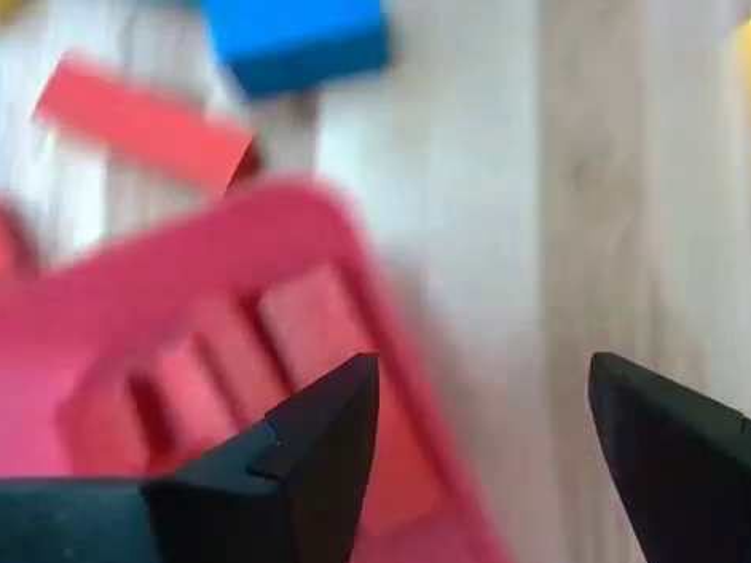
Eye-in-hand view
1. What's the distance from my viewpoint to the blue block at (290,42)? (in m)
0.176 metres
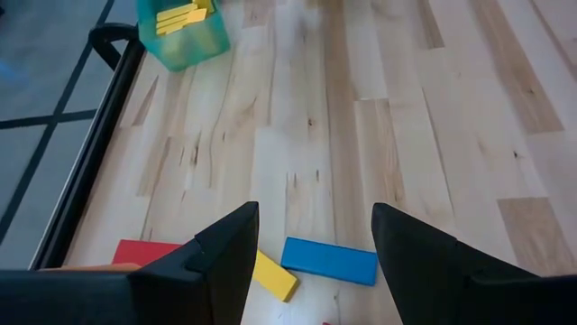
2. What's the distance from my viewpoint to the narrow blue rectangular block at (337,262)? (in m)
0.279 metres
